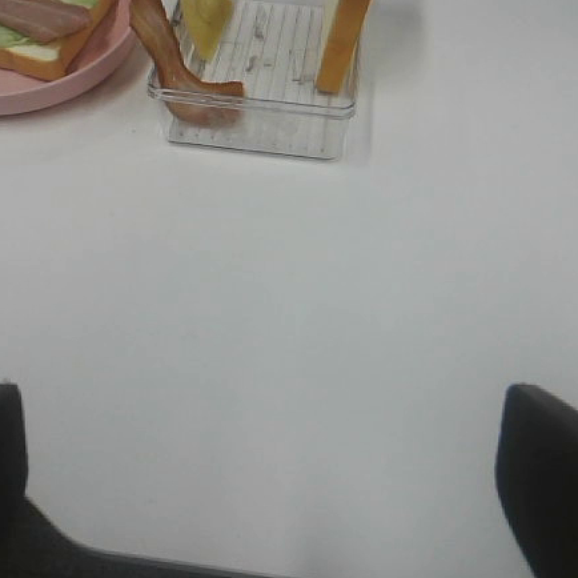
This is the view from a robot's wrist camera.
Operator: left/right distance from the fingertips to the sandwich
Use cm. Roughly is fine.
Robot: 17cm to the left to line up with the sandwich.
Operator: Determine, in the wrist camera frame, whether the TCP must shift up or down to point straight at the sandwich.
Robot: Up, in the camera frame.
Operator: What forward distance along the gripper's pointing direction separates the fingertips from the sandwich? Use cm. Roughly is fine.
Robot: About 40cm along the axis.
